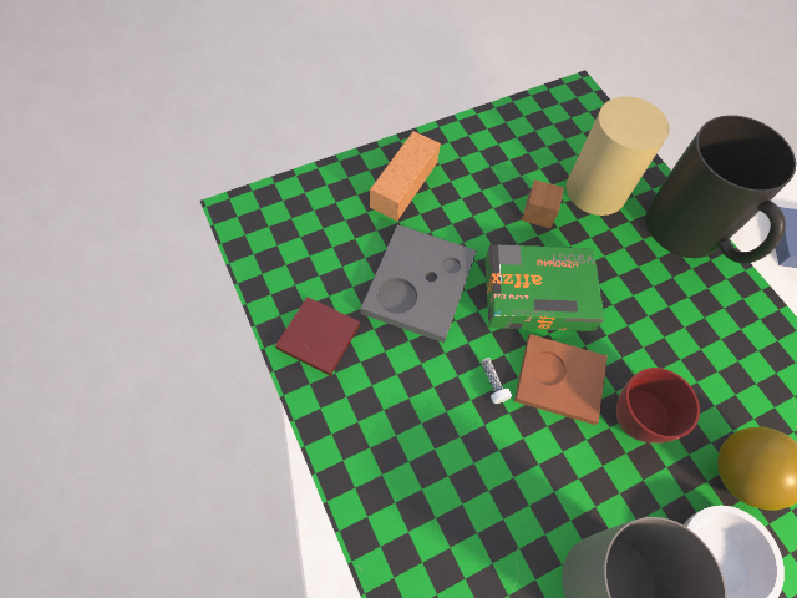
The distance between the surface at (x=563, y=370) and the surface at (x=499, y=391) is 6 centimeters.
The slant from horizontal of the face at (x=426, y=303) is 0 deg.
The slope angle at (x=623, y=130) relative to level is 0 deg.
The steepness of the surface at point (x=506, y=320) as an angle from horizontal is 88 deg.
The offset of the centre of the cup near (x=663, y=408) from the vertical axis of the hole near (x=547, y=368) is 8 centimeters.
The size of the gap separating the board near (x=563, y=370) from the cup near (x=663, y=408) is 1 centimeter.
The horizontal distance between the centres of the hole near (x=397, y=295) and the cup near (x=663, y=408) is 22 centimeters.
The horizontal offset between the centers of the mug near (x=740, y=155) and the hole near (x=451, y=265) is 23 centimeters.
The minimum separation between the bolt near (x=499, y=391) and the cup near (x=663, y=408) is 8 centimeters.
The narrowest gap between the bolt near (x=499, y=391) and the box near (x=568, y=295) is 3 centimeters.
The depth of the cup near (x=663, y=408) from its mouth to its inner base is 3 centimeters.
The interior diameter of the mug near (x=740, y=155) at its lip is 7 centimeters.
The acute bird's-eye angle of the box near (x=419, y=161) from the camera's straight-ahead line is 24 deg.
